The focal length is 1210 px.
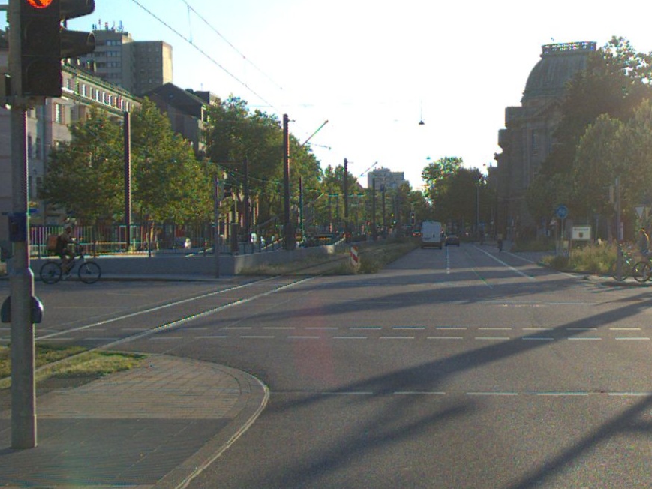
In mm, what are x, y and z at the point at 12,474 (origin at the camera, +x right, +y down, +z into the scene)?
(-1978, 1397, 8073)

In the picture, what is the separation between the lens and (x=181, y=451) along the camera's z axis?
8738 mm

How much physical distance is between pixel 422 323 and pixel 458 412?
10.4 meters

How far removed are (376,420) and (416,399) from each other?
122cm

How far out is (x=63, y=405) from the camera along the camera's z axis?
11.2 metres

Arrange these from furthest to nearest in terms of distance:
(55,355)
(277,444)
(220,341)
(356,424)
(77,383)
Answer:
(220,341) > (55,355) > (77,383) > (356,424) > (277,444)

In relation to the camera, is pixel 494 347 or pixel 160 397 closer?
pixel 160 397

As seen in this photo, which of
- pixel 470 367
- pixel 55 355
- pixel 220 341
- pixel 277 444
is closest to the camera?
pixel 277 444

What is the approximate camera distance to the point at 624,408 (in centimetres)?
1068

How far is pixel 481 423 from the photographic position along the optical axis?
9.89m

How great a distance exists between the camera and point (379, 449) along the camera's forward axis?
8.67m

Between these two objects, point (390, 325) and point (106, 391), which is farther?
point (390, 325)

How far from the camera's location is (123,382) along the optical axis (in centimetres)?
1300

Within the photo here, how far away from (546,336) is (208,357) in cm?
547

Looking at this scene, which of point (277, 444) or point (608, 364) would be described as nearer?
point (277, 444)

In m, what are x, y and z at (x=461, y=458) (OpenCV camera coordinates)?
(0.93, 1.41, 8.31)

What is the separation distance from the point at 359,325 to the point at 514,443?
11714 mm

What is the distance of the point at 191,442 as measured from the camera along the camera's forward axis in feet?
29.8

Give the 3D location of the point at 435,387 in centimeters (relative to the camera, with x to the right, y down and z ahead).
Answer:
(110, 137, 1219)

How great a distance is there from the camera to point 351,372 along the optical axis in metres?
13.6

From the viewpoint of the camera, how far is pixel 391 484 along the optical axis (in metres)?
7.54

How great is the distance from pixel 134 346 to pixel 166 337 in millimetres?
1472

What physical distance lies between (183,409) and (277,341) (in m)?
6.73
